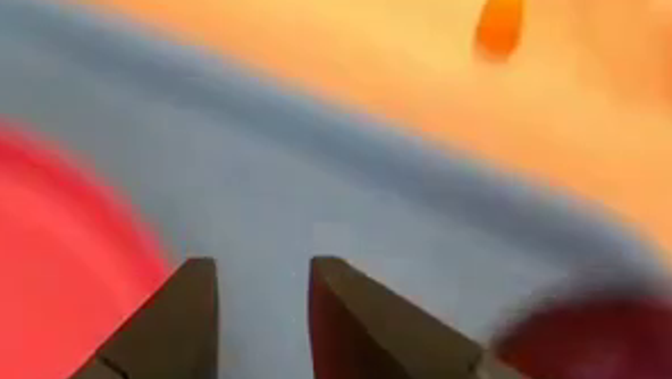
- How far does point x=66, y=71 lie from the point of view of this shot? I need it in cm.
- Its depth is about 33.1 cm.
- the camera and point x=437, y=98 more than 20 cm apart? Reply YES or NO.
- YES
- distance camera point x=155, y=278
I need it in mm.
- Looks like 289 mm.
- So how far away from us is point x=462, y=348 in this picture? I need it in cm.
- That's 8.1 cm.
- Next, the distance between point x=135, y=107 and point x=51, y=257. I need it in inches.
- roughly 3.1 in
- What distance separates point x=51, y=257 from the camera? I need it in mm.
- Estimated at 295 mm.
